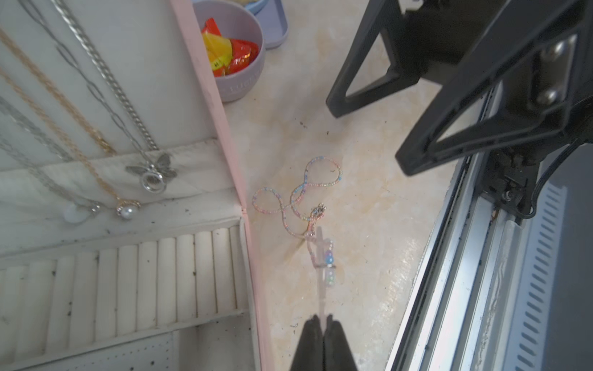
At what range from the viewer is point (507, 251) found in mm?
273

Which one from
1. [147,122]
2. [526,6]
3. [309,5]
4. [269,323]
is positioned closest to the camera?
[526,6]

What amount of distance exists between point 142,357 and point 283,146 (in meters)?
0.219

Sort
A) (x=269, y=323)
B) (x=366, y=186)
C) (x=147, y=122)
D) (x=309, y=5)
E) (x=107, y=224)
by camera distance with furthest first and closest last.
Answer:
(x=309, y=5), (x=366, y=186), (x=269, y=323), (x=107, y=224), (x=147, y=122)

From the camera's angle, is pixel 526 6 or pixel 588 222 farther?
pixel 588 222

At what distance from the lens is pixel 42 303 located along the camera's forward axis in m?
0.174

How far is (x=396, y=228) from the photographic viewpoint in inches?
10.96

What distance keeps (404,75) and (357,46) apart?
0.047 metres

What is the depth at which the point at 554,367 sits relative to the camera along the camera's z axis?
0.766 feet

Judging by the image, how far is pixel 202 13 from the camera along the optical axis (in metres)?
0.298

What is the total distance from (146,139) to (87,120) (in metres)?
0.025

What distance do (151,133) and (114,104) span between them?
2.1 centimetres

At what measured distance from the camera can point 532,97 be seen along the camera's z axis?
4.01 inches

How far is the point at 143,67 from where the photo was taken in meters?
0.115

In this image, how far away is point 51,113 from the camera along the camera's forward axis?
0.412ft

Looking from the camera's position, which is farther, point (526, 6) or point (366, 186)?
point (366, 186)

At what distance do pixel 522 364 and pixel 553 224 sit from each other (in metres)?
0.171

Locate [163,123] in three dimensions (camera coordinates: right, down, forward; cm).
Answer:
(-7.3, -3.2, 14.1)

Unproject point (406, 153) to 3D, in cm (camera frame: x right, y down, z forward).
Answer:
(5.2, -1.4, 11.0)

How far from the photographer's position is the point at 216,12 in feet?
0.980

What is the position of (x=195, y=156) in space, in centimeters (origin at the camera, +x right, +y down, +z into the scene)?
(-6.3, -1.7, 15.9)

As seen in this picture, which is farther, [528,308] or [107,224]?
[528,308]

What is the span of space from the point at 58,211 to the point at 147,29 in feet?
0.441
